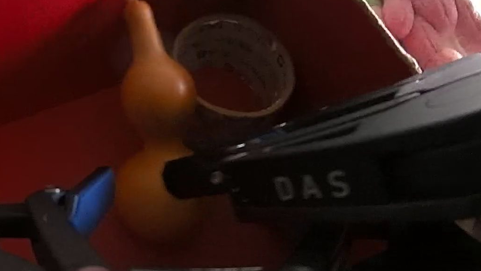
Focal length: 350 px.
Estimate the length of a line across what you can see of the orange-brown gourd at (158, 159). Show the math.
Actual span ≈ 11.3 cm
Endpoints: (158, 30), (158, 242)
Apparent span = 242 - 30 = 212 px
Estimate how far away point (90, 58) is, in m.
0.218
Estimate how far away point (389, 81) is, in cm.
16.6
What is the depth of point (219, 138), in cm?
21.4
